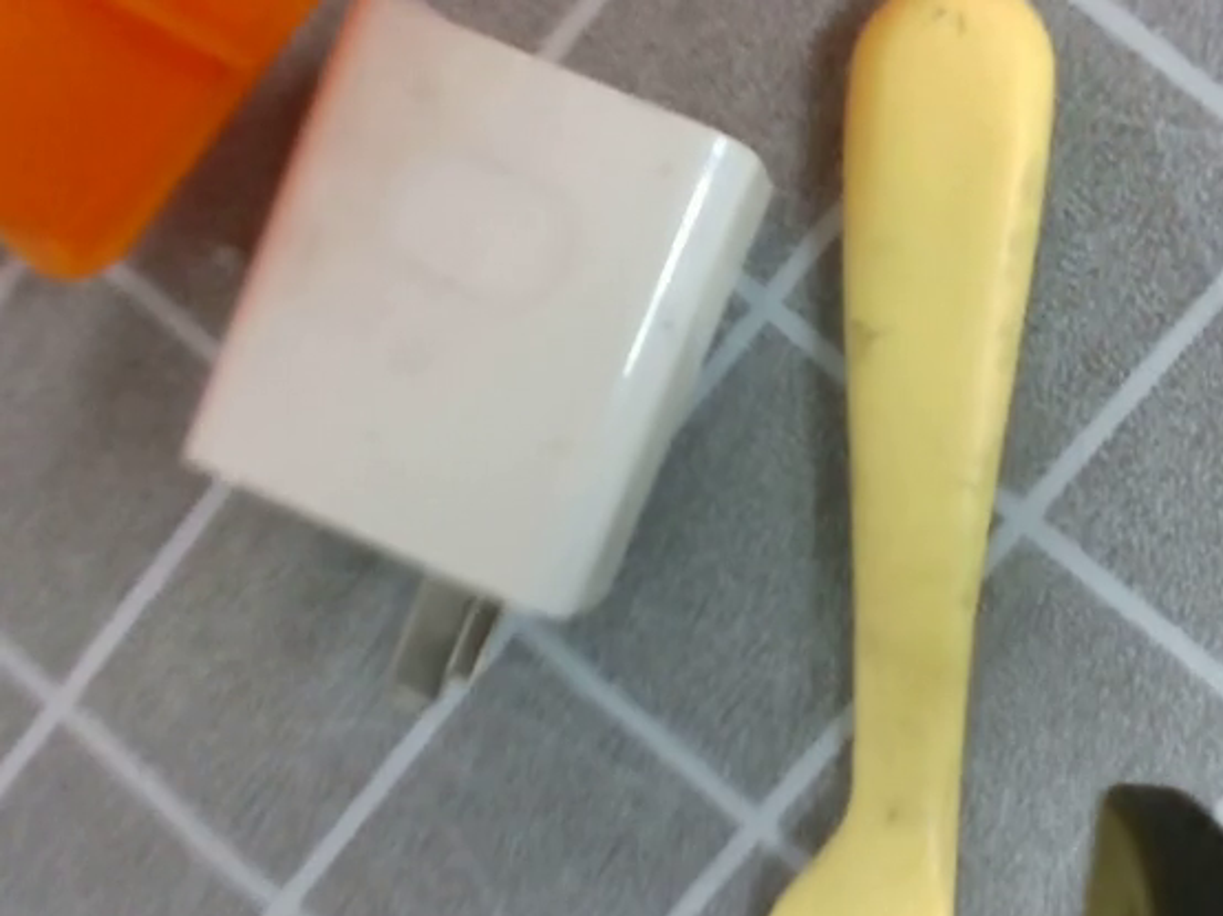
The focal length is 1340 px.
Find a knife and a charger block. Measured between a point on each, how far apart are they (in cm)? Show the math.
Knife: at (928, 555), depth ≈ 14.9 cm
Charger block: at (475, 310), depth ≈ 13.3 cm
Difference across the image ≈ 5.4 cm
Depth difference = 14.9 − 13.3 = 1.6 cm
Straight-line distance = √(difference across the image² + depth difference²) = √(5.4² + 1.6²) = 5.6 cm
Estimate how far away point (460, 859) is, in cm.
16.5
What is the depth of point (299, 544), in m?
0.166
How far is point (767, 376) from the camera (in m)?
0.157
